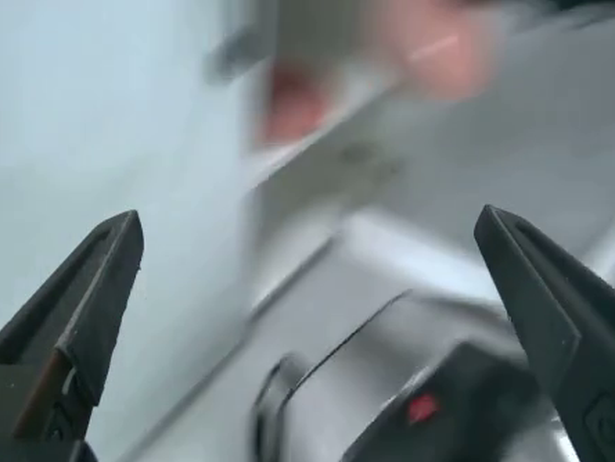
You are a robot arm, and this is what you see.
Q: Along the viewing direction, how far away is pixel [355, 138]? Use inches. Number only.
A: 33.7
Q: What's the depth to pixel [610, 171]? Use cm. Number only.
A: 67.5
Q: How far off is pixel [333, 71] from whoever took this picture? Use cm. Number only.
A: 67.5
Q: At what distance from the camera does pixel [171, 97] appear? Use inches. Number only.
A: 11.5
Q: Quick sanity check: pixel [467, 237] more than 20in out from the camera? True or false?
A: true
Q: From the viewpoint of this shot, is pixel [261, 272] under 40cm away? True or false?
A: false
